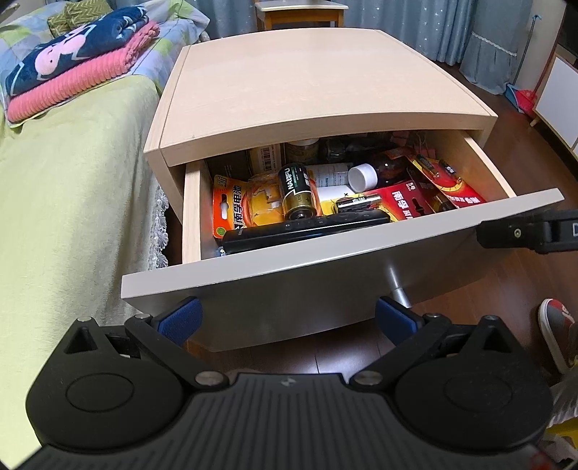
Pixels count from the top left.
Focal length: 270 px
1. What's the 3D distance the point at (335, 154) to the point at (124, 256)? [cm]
around 32.1 centimeters
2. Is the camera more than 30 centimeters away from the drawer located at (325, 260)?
no
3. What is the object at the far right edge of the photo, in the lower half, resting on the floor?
It is a shoe.
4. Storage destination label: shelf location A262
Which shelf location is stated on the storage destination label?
Shelf location A262
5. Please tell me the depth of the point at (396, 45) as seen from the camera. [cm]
around 35.0 centimeters
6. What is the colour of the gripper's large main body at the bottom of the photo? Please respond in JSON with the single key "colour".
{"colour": "black"}
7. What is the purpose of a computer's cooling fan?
A cooling fan moves air through the computer to carry heat away from its components.
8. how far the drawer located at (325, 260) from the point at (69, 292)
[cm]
around 27.7 centimeters
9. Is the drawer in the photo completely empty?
No, the drawer contains several items.
